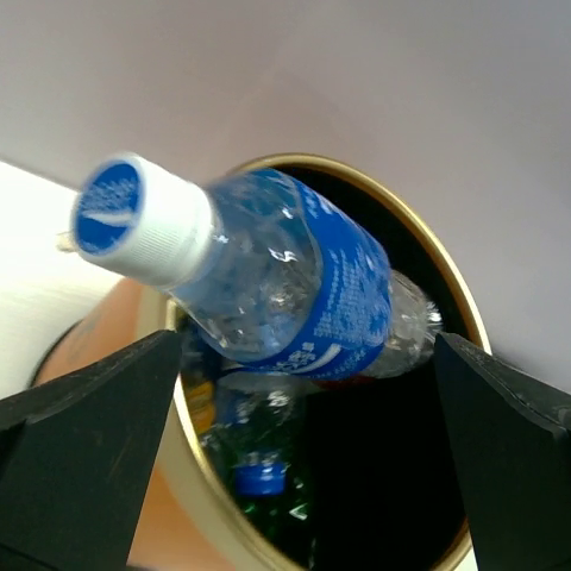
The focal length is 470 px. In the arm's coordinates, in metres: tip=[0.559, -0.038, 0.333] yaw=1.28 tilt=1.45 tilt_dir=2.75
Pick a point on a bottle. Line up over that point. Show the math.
Bottle: pixel (289, 288)
Where the gripper would land: (261, 364)
Error right in the picture ≈ -0.001 m
Error up in the picture ≈ 0.024 m
Picture right, in the arm's axes = (cos(yaw), sin(yaw)) = (cos(1.28), sin(1.28)) = (0.287, 0.958)
Picture up, in the arm's axes = (-sin(yaw), cos(yaw)) = (-0.958, 0.287)
Move = error right * picture right + error up * picture up = -0.001 * (0.287, 0.958) + 0.024 * (-0.958, 0.287) = (-0.023, 0.006) m
New position = tip + move = (0.559, -0.038) + (-0.023, 0.006) = (0.536, -0.032) m
Distance to move = sqrt((-0.023)^2 + 0.006^2) = 0.024 m
Lined up before moving (within 0.02 m)? 0.024 >= 0.02, so no
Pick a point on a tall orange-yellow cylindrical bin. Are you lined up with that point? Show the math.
Tall orange-yellow cylindrical bin: pixel (192, 528)
Where the gripper would land: (261, 364)
Error right in the picture ≈ 0.000 m
Error up in the picture ≈ -0.051 m
Picture right, in the arm's axes = (cos(yaw), sin(yaw)) = (cos(1.28), sin(1.28)) = (0.287, 0.958)
Picture up, in the arm's axes = (-sin(yaw), cos(yaw)) = (-0.958, 0.287)
Move = error right * picture right + error up * picture up = 0.000 * (0.287, 0.958) + (-0.051) * (-0.958, 0.287) = (0.049, -0.015) m
New position = tip + move = (0.559, -0.038) + (0.049, -0.015) = (0.608, -0.053) m
Distance to move = sqrt(0.049^2 + (-0.015)^2) = 0.051 m
Lined up (within 0.02 m)? 0.051 >= 0.02, so no
